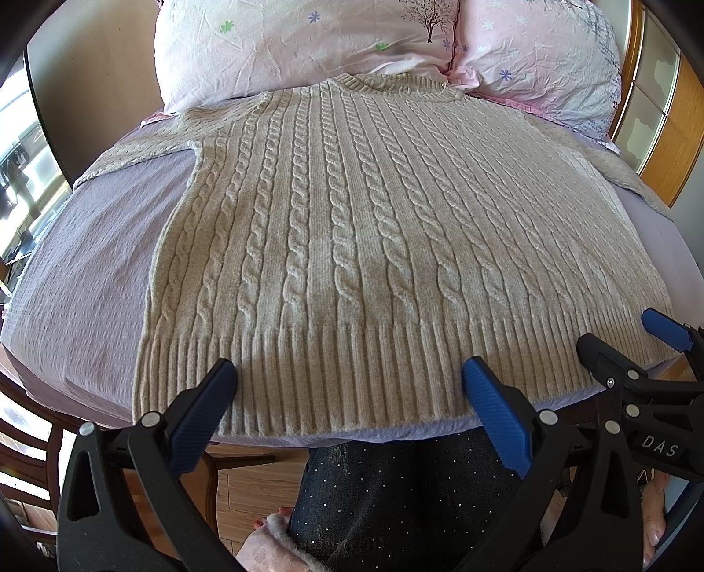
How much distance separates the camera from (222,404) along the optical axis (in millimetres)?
92

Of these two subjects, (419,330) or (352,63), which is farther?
(352,63)

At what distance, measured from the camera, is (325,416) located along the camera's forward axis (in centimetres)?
10.1

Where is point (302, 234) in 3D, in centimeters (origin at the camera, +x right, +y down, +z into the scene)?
(-2.8, -3.1, 15.5)

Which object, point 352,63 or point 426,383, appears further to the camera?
point 352,63

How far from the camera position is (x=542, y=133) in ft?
0.921

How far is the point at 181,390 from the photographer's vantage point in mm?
103

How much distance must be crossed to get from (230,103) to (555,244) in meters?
0.465

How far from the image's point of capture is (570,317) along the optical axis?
0.123 meters

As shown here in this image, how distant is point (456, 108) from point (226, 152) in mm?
299

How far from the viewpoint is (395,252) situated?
147mm

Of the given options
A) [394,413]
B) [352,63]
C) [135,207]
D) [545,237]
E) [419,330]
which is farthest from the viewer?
[352,63]

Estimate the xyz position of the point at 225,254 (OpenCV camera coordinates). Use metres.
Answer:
(-0.073, -0.019, 0.147)

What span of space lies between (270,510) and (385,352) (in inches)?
32.16

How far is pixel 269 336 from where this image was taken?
0.118 metres

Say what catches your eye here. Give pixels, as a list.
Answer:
- chair (27, 445)
- lilac bed sheet (84, 273)
- beige cable-knit sweater (352, 229)

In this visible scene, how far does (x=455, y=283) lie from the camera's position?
0.136 meters

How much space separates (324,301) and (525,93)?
541 millimetres
